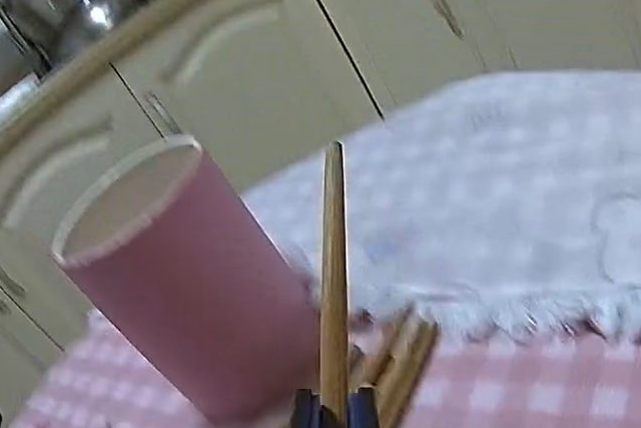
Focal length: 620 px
Judging from the image, the pink cup is about one hundred thirty-six millimetres long.
Edge to edge, the pink cup spans seventy-five millimetres.
The real-world distance between the pink cup at (159,244) and the white fringed towel at (632,207) is approximately two hundred millimetres.
